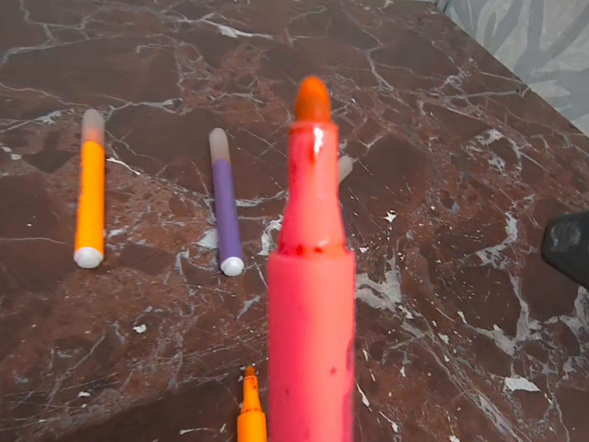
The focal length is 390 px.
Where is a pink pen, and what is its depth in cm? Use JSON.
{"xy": [313, 266], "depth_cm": 6.2}
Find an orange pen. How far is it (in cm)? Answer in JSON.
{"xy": [92, 156], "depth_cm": 27.6}
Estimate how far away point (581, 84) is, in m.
0.608
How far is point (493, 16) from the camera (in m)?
0.691
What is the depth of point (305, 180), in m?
0.063
